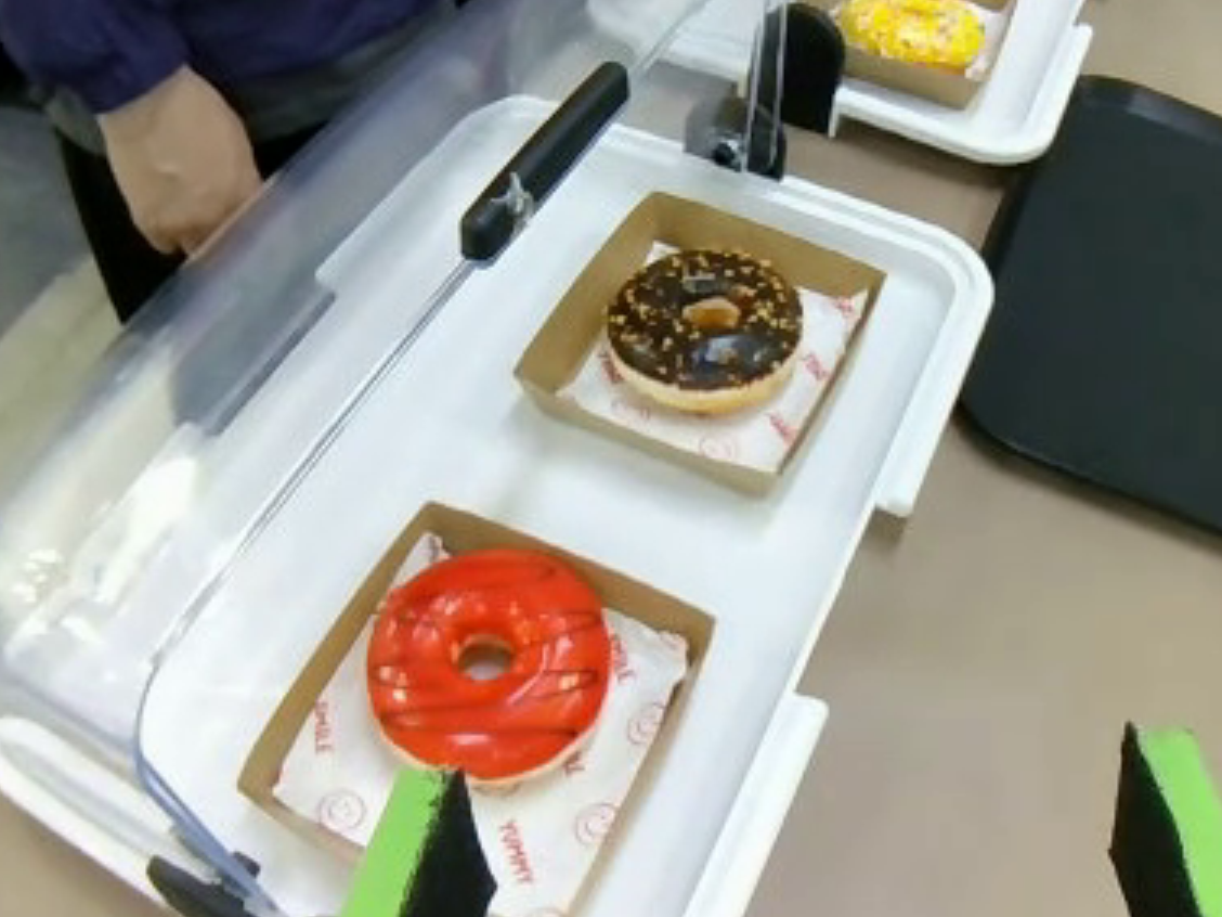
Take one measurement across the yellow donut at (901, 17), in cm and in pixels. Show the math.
Actual size ≈ 9.3 cm
Edge pixels: (844, 7), (984, 35)
Size in pixels = √((984 − 844)² + (35 − 7)²) = 143 px
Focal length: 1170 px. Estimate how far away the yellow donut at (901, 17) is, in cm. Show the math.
Distance = focal length × actual size ÷ size in pixels = 1170 × 9.3 ÷ 143 = 76.1 cm
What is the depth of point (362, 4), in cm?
60.6
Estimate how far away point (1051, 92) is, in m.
0.699
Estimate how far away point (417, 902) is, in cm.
11.4
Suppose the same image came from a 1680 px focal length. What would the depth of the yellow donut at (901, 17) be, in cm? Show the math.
Distance = focal length × actual size ÷ size in pixels = 1680 × 9.3 ÷ 143 = 109.3 cm
